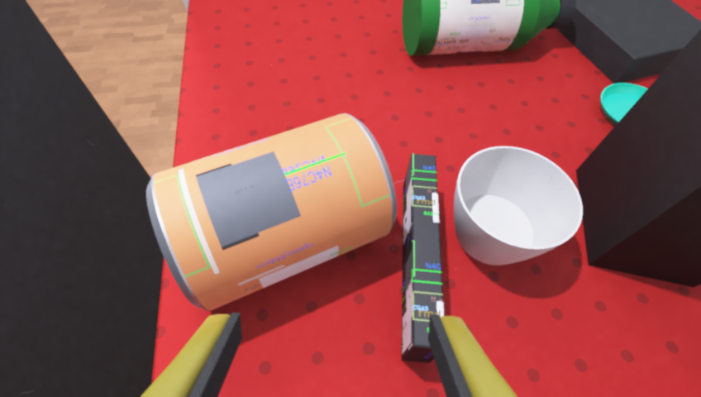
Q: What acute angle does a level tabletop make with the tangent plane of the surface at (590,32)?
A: about 90 degrees
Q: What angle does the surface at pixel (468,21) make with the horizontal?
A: about 69 degrees
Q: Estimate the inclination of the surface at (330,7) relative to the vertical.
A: about 90 degrees
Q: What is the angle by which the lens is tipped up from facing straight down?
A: about 33 degrees
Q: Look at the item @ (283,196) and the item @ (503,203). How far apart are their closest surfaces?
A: about 35 mm
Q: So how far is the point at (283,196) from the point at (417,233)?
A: about 75 mm
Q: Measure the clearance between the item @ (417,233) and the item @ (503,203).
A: about 10 mm
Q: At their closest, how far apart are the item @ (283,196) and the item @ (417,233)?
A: about 9 mm
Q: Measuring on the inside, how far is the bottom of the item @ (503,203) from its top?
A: about 38 mm
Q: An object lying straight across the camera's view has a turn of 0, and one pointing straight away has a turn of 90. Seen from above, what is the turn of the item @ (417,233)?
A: about 85 degrees
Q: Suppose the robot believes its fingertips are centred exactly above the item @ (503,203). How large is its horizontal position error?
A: about 132 mm
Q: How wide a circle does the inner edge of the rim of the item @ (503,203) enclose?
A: about 64 mm
